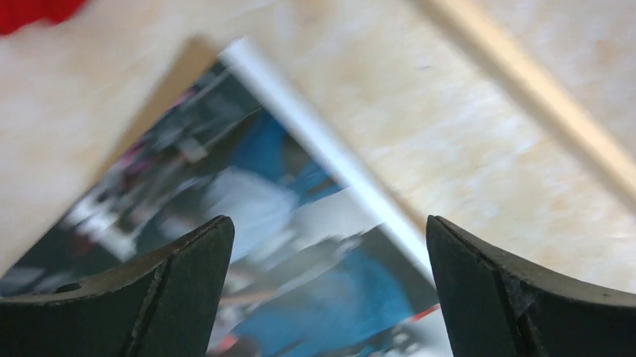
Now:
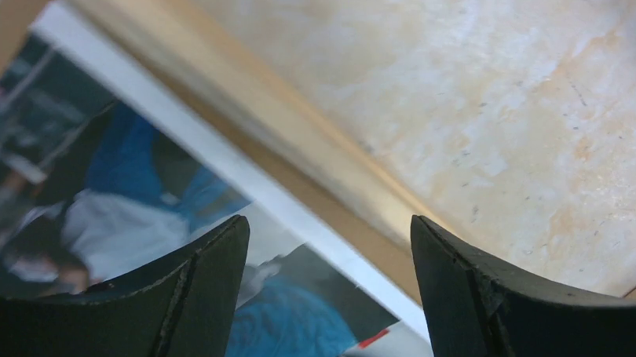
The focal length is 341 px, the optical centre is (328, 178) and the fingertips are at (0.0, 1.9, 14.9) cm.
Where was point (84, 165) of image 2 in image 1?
[231, 149]
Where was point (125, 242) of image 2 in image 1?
[250, 209]
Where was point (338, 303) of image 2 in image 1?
[401, 277]
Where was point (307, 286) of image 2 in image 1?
[378, 260]
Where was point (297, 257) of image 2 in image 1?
[373, 235]
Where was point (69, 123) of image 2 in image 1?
[228, 118]
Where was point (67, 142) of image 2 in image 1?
[225, 131]
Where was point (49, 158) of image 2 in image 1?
[211, 141]
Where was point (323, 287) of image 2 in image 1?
[391, 262]
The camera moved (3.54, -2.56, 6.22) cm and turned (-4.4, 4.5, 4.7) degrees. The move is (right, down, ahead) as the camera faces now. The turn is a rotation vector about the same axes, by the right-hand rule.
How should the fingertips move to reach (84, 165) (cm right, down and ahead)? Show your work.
Same point in image 1: (231, 149)
Lens distortion: small
Without the rotation = (231, 149) rotated by (4.4, -4.5, -4.7) degrees = (197, 131)
Disparity in x = 197 - 84 = 113 px
Pixels from centre = 197 - 328 = -131 px
Depth = (focal length × move right - pixels from centre × move ahead) / disparity = (341 × 3.54 - (-131) × 6.22) / 113 = (1207.14 - (-814.82)) / 113 = 2021.96 / 113 = 17.9 cm
Right of the camera ≈ -13.0 cm
Down from the camera ≈ -0.7 cm
Offset = (right, down, depth) - fingertips = (-13.0, -0.7, 17.9) - (0.0, 1.9, 14.9) = (-13.0, -2.6, 3.0) cm
Between the fingers? no
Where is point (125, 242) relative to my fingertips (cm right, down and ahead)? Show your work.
Same point in image 1: (250, 209)
Lens distortion: small
Without the rotation = (250, 209) rotated by (4.4, -4.5, -4.7) degrees = (224, 191)
Disparity in x = 224 - 125 = 99 px
Pixels from centre = 224 - 328 = -104 px
Depth = (focal length × move right - pixels from centre × move ahead) / disparity = (341 × 3.54 - (-104) × 6.22) / 99 = (1207.14 - (-646.88)) / 99 = 1854.02 / 99 = 18.7 cm
Right of the camera = (x - centre x) × depth / focal length = (125 - 328) × 18.7 / 341 = -11.1 cm
Down from the camera = (y - centre y) × depth / focal length = (242 - 178) × 18.7 / 341 = 3.5 cm
Offset = (right, down, depth) - fingertips = (-11.1, 3.5, 18.7) - (0.0, 1.9, 14.9) = (-11.1, 1.6, 3.8) cm
Between the fingers? no
